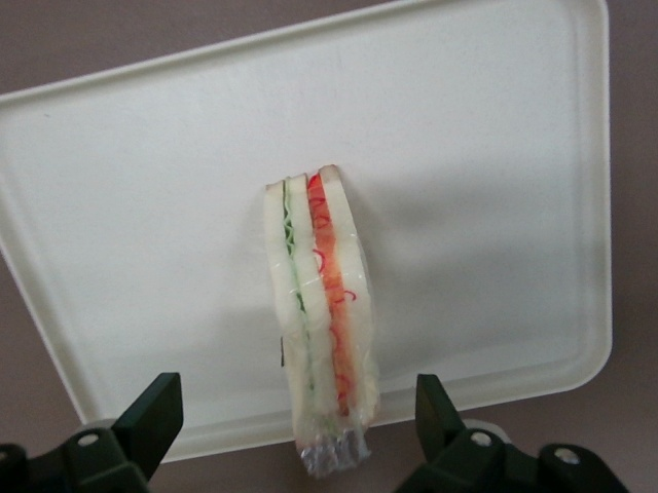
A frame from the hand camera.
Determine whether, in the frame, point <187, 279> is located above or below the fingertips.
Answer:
above
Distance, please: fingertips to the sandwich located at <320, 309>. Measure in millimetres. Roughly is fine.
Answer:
41
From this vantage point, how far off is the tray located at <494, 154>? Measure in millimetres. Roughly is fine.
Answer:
244
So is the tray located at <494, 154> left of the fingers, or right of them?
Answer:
right
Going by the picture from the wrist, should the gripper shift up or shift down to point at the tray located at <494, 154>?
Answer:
up
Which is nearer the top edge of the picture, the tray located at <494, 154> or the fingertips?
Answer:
the tray located at <494, 154>
